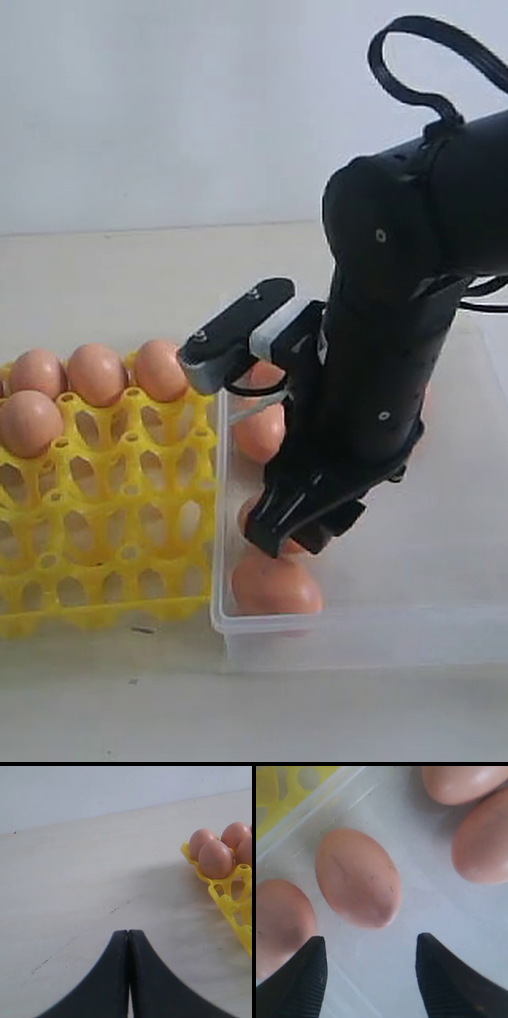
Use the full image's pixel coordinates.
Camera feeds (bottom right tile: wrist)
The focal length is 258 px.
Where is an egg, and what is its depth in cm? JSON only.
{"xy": [357, 884], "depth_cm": 12.8}
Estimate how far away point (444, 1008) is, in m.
0.08
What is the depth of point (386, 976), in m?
0.18
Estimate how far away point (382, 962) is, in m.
0.18
